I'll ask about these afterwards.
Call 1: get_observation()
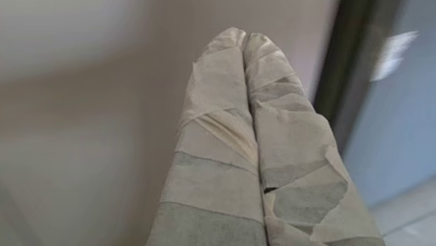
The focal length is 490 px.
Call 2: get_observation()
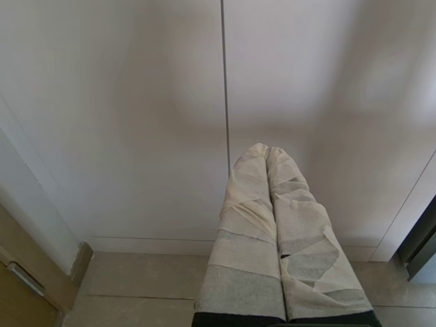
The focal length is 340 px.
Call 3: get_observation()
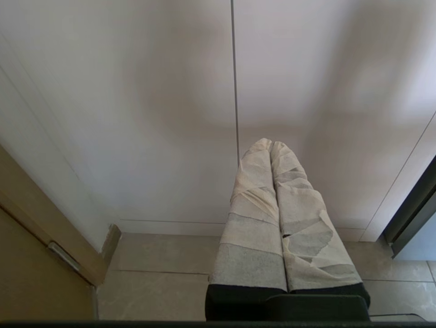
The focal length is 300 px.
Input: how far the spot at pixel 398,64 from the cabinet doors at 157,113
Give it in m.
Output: approx. 0.536 m
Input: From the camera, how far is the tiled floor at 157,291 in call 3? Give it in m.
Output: approx. 1.070 m
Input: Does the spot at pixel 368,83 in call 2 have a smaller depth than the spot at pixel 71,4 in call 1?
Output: no
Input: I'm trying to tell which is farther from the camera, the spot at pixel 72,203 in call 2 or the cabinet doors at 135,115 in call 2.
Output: the spot at pixel 72,203 in call 2
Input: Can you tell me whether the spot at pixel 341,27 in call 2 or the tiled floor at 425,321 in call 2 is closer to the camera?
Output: the spot at pixel 341,27 in call 2
